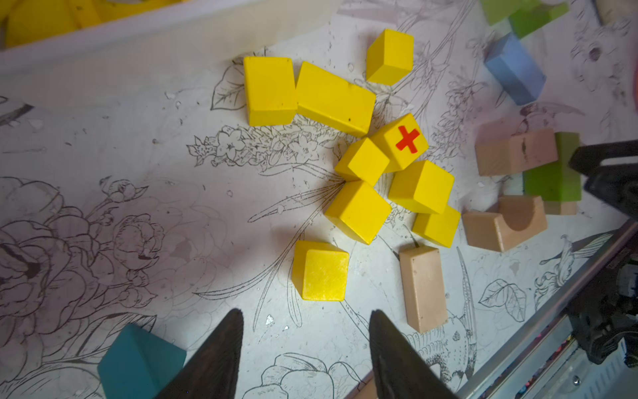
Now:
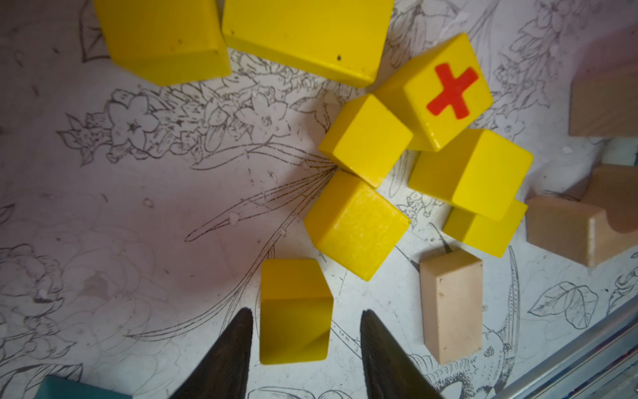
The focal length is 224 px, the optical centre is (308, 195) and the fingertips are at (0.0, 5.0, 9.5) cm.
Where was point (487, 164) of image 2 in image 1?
[430, 179]
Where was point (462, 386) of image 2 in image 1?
[440, 369]
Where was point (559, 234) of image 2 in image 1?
[482, 234]
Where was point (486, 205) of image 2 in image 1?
[433, 204]
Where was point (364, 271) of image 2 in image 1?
[366, 235]
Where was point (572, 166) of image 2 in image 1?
[486, 195]
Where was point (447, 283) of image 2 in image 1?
[418, 263]
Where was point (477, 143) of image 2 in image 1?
[423, 167]
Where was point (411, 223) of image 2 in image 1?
[392, 223]
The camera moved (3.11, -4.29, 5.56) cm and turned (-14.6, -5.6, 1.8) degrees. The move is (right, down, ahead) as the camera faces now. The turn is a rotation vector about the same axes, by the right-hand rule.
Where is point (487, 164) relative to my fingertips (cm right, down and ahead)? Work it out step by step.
In image 1: (430, 179)
Lens distortion: small
Without the rotation = (430, 179) rotated by (14.6, 5.6, -1.8) degrees = (467, 111)
Parallax in y = 111 - 164 = -53 px
Pixels from centre = 111 - 195 = -84 px
Depth = (focal length × move down - pixels from centre × move ahead) / parallax = (224 × (-4.29) - (-84) × 5.56) / (-53) = (-960.96 - (-467.04)) / (-53) = -493.92 / (-53) = 9.3 cm
Right of the camera = (x - centre x) × depth / focal length = (487 - 308) × 9.3 / 224 = 7.4 cm
Down from the camera = (y - centre y) × depth / focal length = (164 - 195) × 9.3 / 224 = -1.3 cm
From the fingertips = (right, down, depth) - fingertips = (7.4, -1.3, 9.3) - (0.0, 5.0, 9.5) = (7.4, -6.3, -0.2) cm
Is that point where the fingertips would close? no
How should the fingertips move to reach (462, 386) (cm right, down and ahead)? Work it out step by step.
In image 1: (440, 369)
Lens distortion: small
Without the rotation = (440, 369) rotated by (14.6, 5.6, -1.8) degrees = (453, 294)
Parallax in y = 294 - 386 = -92 px
Pixels from centre = 294 - 195 = 99 px
Depth = (focal length × move down - pixels from centre × move ahead) / parallax = (224 × (-4.29) - 99 × 5.56) / (-92) = (-960.96 - 550.44) / (-92) = -1511.4 / (-92) = 16.4 cm
Right of the camera ≈ 11.4 cm
Down from the camera ≈ 13.1 cm
From the fingertips = (right, down, depth) - fingertips = (11.4, 13.1, 16.4) - (0.0, 5.0, 9.5) = (11.4, 8.1, 6.9) cm
Is that point where the fingertips would close? no
